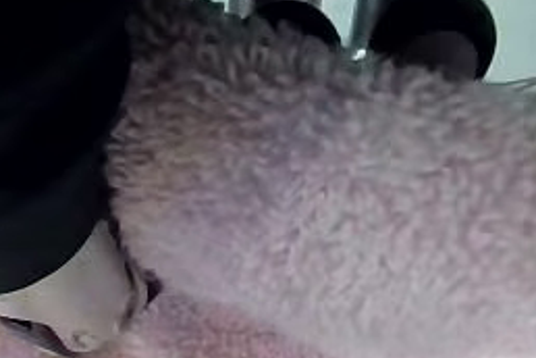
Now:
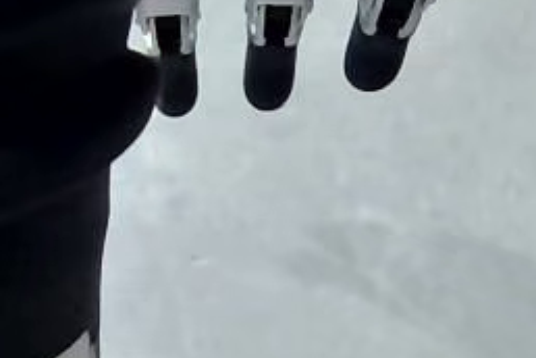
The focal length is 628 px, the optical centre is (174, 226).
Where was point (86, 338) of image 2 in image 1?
on the gripper
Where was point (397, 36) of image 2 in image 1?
on the gripper
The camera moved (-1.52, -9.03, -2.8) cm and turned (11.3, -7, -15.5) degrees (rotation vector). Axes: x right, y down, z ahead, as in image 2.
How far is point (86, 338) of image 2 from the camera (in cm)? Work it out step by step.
Same point in image 1: it moves with the camera, so can't triangulate
Depth by eye ≈ 6.9 cm
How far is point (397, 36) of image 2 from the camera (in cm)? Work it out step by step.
Same point in image 1: it moves with the camera, so can't triangulate
Depth by eye ≈ 12.9 cm
